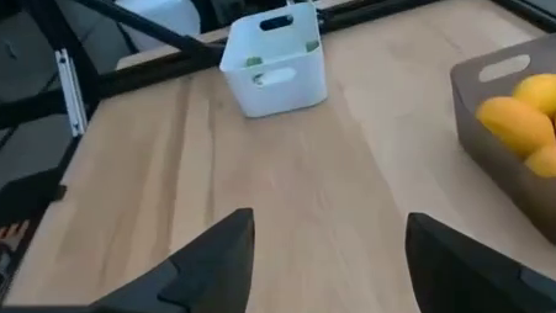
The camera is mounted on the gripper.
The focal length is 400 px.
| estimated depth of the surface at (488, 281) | 67 millimeters |
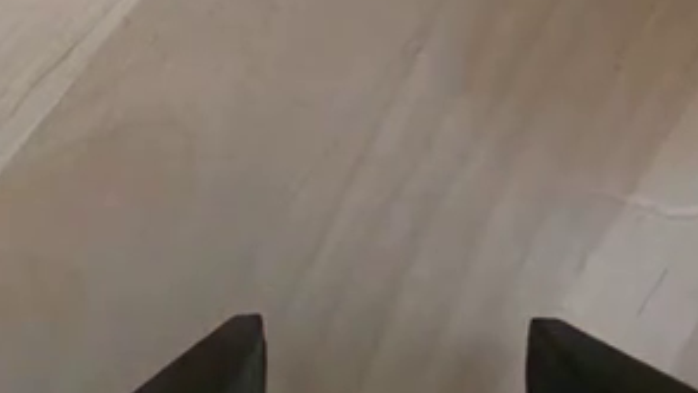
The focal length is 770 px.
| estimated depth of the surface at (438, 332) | 122 millimeters |
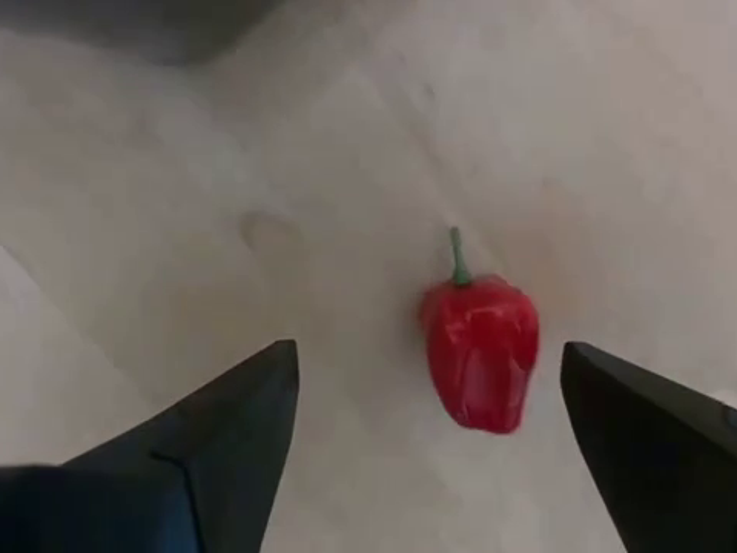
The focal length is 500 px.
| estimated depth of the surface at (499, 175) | 124 millimeters |
